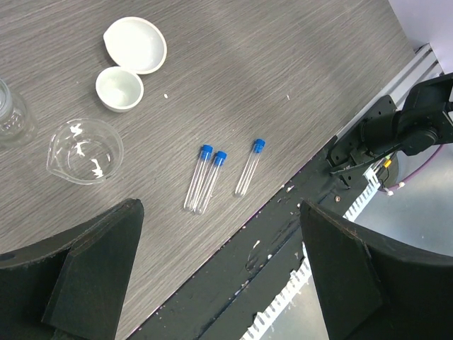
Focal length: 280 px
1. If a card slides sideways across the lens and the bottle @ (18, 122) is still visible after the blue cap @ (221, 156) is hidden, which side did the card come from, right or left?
right
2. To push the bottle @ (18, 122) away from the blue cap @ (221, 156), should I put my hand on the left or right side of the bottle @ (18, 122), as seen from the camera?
right
